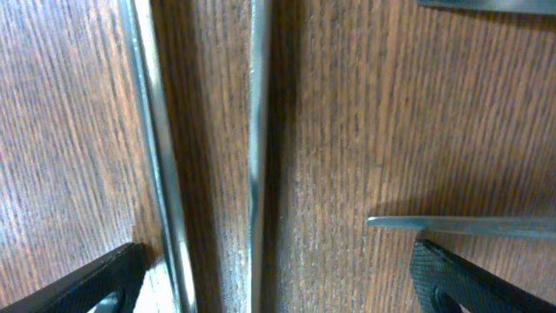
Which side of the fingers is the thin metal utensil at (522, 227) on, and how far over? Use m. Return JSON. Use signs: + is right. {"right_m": 0.082}
